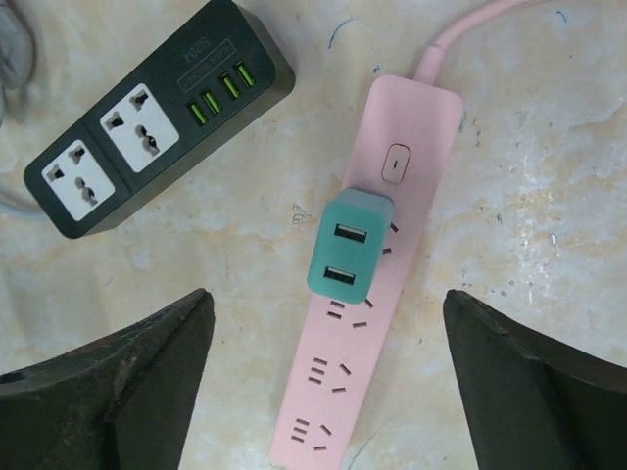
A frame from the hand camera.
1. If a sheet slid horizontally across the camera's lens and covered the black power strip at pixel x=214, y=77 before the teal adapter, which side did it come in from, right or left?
left
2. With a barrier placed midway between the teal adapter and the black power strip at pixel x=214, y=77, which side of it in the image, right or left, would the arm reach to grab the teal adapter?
right
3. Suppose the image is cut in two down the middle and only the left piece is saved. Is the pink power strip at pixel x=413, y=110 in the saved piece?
no
